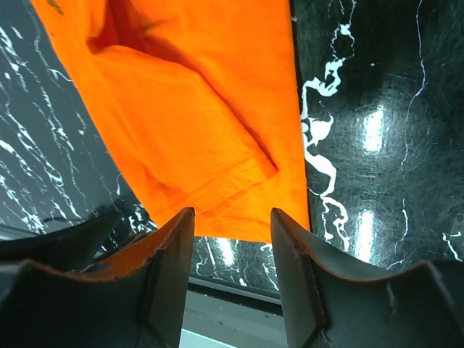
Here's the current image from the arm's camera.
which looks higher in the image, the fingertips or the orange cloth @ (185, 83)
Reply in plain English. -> In the image, the orange cloth @ (185, 83) appears higher than the fingertips.
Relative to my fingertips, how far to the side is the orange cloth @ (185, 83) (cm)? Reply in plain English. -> I'd say 3.1 centimetres left.
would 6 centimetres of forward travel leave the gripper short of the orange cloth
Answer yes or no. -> Yes.
